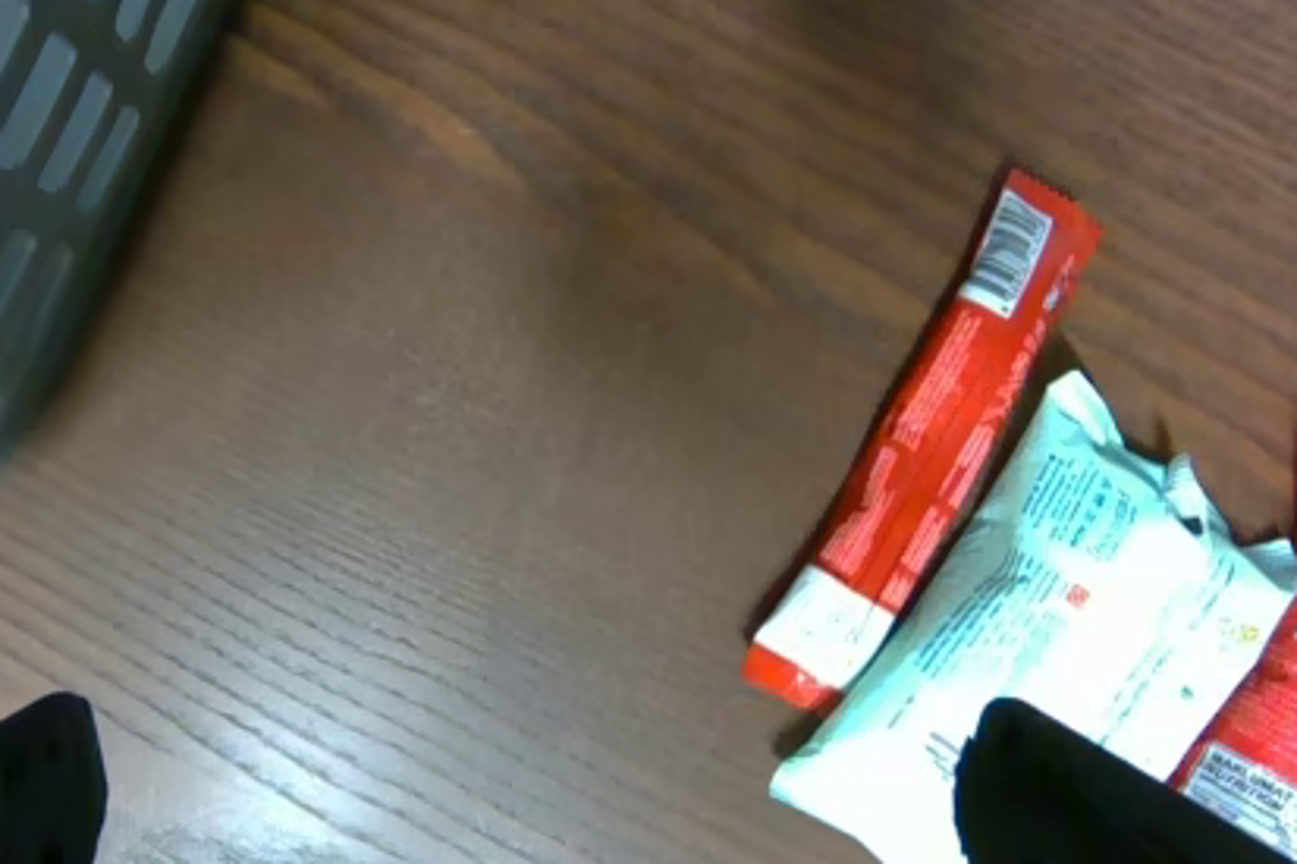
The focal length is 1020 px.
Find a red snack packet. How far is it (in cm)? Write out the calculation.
Pixel: (915, 472)
Opposite edges: (790, 700), (1064, 199)
Size in pixels = √((1064 - 790)² + (700 - 199)²) = 571 px
True size ≈ 15.3 cm
Distance from the camera = focal length × true size / size in pixels = 1020 × 15.3 / 571 = 27.3 cm
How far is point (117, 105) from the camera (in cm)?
22.6
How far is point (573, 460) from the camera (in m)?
0.280
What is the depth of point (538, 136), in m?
0.286
